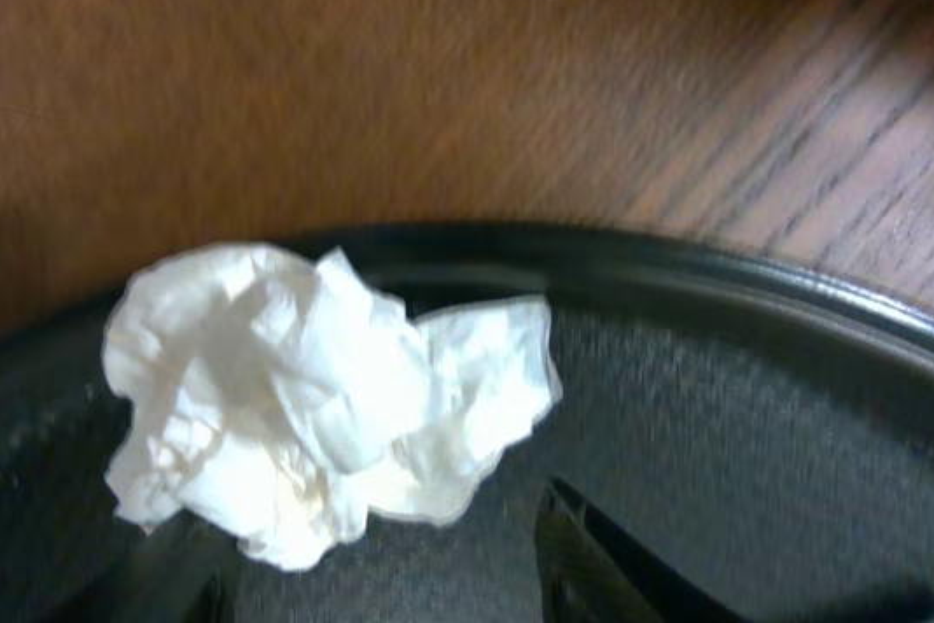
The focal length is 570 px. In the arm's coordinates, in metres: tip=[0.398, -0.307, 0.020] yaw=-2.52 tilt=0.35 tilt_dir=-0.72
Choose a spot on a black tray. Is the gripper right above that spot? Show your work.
Black tray: pixel (745, 429)
Where the gripper would land: (387, 504)
Offset right in the picture ≈ 0.070 m
Offset up in the picture ≈ 0.009 m
Picture right, in the arm's axes = (cos(yaw), sin(yaw)) = (cos(-2.52), sin(-2.52)) = (-0.813, -0.582)
Picture up, in the arm's axes = (-sin(yaw), cos(yaw)) = (0.582, -0.813)
Move = offset right × picture right + offset up × picture up = 0.070 × (-0.813, -0.582) + 0.009 × (0.582, -0.813) = (-0.052, -0.048) m
New position = tip + move = (0.398, -0.307) + (-0.052, -0.048) = (0.346, -0.355) m
Distance to move = √((-0.052)² + (-0.048)²) = 0.071 m
Lined up (within 0.02 m)? 0.071 ≥ 0.02, so no
